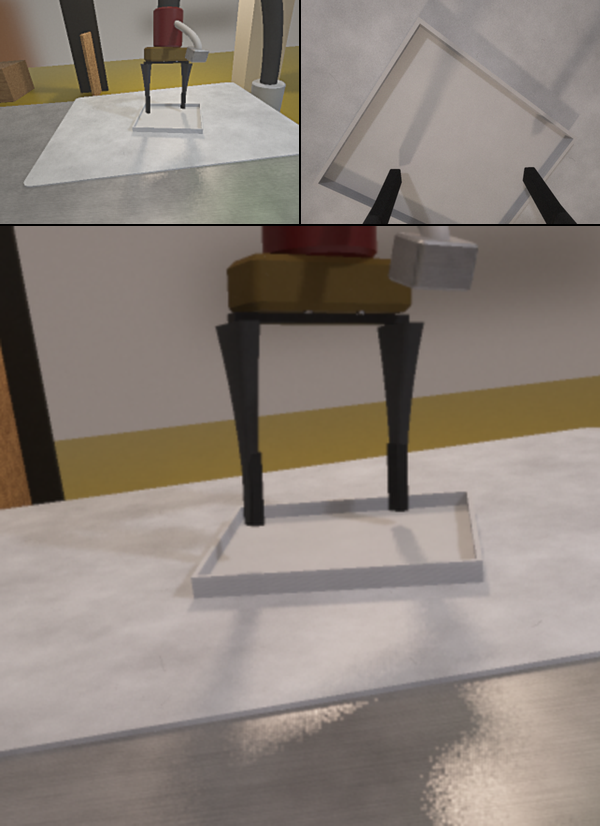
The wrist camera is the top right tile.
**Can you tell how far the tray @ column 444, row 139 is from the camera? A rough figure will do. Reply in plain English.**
Its depth is about 153 mm.

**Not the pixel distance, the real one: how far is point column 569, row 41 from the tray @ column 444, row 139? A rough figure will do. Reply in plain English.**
roughly 127 mm

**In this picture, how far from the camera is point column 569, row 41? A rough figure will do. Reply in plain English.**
Approximately 155 mm.

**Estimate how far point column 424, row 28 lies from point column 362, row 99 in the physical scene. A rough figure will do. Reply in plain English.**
Somewhere around 67 mm.

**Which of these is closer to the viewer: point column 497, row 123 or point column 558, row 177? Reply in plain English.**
Point column 497, row 123 is closer to the camera.

